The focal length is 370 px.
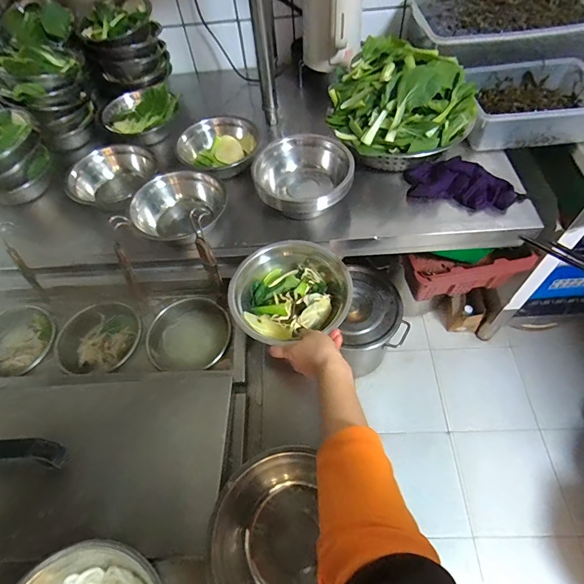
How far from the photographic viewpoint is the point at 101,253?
0.726 m

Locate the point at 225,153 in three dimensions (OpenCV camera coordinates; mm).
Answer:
(-155, -326, 865)

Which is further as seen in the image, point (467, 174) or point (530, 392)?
point (530, 392)

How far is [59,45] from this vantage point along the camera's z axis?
2.926ft

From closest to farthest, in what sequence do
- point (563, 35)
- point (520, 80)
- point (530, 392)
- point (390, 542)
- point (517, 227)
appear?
point (390, 542)
point (517, 227)
point (563, 35)
point (520, 80)
point (530, 392)

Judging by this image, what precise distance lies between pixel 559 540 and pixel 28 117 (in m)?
1.747

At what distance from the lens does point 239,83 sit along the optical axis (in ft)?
3.606

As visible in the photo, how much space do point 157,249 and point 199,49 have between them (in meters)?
0.692

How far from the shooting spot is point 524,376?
130.2 cm

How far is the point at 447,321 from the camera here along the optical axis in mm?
1431

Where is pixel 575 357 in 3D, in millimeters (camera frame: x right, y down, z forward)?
(974, 223, 1267)

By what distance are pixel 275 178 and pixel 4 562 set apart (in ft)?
2.306

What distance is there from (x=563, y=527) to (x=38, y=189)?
164.4 centimetres

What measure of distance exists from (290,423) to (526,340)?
1.124m

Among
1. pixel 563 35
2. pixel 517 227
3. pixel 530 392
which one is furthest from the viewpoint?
pixel 530 392

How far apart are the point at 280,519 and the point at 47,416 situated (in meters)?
0.373

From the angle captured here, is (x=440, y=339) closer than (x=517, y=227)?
No

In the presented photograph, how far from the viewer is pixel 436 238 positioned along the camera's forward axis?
71.5cm

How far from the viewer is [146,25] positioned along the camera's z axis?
92.5 cm

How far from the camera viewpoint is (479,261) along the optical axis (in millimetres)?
1103

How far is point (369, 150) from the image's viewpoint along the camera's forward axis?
0.721 meters

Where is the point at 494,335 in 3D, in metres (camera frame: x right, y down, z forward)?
(0.747, 0.162, 1.364)
